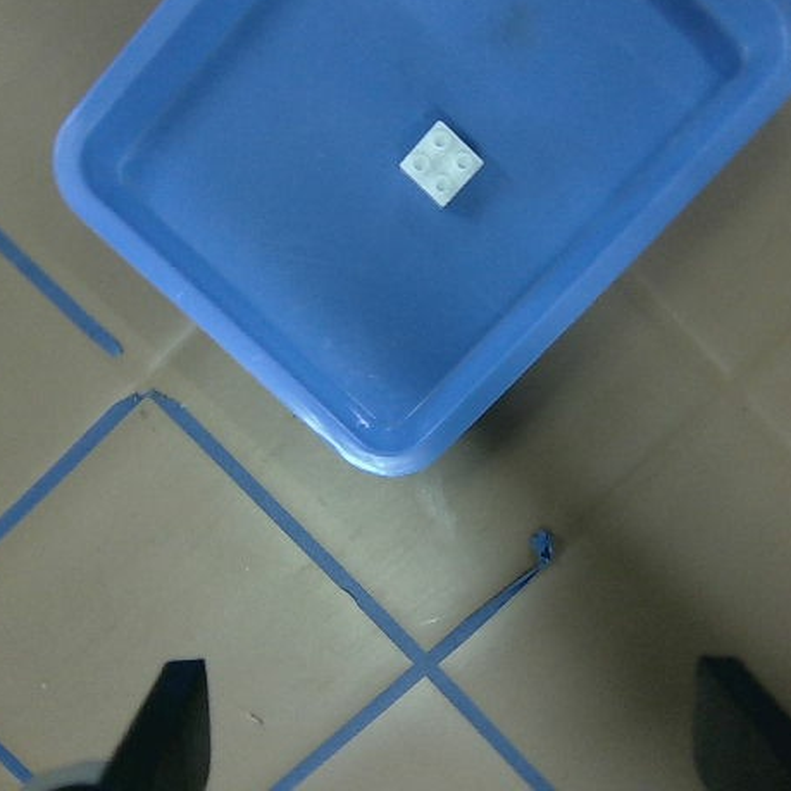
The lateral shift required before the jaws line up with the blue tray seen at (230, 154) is 0.111 meters left.
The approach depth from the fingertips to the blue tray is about 0.325 meters.
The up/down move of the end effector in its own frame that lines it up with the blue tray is 0.154 meters up.
